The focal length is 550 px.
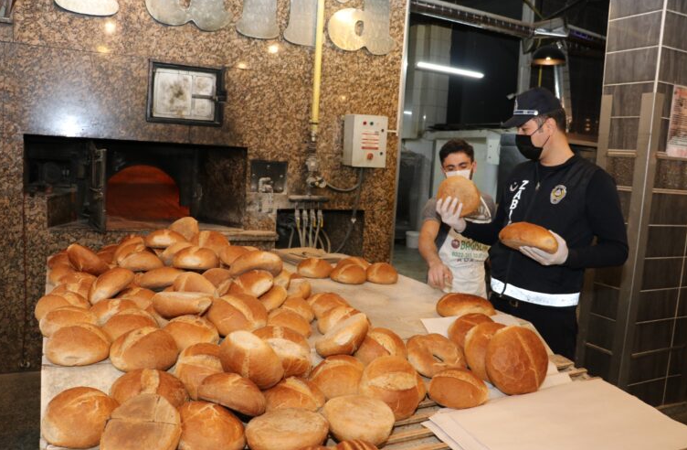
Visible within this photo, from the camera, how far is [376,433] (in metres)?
1.13

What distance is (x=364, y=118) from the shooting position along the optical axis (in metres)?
4.64

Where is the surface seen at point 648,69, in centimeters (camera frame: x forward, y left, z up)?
(400, -220, 112)

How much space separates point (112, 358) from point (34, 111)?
3.04m

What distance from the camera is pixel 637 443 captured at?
1252mm

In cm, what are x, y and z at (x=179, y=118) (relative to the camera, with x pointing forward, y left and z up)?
(417, 123, 80)

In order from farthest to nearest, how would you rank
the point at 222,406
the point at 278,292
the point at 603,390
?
the point at 278,292, the point at 603,390, the point at 222,406

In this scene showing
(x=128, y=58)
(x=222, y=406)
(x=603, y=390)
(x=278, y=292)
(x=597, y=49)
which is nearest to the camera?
(x=222, y=406)

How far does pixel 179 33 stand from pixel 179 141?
2.57ft

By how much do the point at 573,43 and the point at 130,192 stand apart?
5.95m

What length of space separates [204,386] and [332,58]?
3878 mm

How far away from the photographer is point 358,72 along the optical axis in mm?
4760

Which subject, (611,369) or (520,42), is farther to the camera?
(520,42)

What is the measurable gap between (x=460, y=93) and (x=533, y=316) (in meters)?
8.89

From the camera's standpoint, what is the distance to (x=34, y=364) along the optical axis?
402 cm

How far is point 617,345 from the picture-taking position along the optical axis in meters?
4.14

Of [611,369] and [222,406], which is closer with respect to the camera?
[222,406]

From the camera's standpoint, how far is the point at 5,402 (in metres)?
3.61

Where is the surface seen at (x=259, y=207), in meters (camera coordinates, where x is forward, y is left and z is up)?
(4.55, 0.68, 0.15)

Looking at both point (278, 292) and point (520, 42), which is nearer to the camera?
point (278, 292)

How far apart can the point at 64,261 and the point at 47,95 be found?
1.91 m

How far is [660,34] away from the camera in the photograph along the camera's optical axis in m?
3.95

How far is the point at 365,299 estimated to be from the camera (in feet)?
7.51
